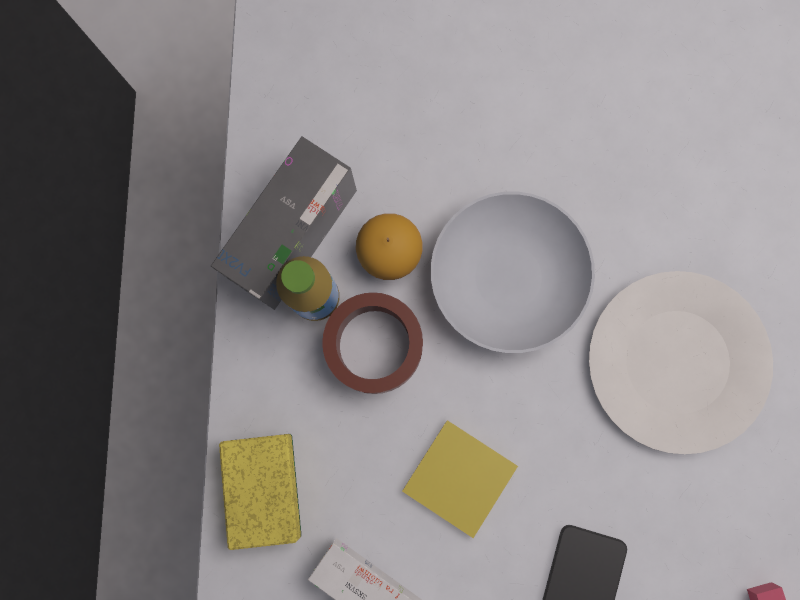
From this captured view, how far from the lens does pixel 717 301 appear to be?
3.103 ft

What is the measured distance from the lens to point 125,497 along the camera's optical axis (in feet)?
5.36

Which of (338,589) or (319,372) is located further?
(319,372)

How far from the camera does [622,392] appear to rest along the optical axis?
93.7 cm

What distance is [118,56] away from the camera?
1.74 metres

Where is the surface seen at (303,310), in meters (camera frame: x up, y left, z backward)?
(-0.010, 0.095, -0.864)

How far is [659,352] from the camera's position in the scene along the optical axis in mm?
947

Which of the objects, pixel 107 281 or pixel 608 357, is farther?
pixel 107 281

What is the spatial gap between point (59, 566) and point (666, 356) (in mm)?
1045

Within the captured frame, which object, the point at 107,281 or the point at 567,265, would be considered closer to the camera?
the point at 567,265

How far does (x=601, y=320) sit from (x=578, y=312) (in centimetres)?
3.9

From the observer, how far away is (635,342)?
3.114ft

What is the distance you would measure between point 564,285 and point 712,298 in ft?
0.52

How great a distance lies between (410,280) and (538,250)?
0.472 ft

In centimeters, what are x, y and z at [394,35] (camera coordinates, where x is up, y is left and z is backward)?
(30.1, 0.6, -100.3)

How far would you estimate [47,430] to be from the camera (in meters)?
1.37

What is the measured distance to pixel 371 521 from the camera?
3.064 ft

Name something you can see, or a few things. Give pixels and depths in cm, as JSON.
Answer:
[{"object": "plate", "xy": [681, 362], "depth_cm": 94.6}, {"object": "bowl", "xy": [512, 272], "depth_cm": 96.1}]
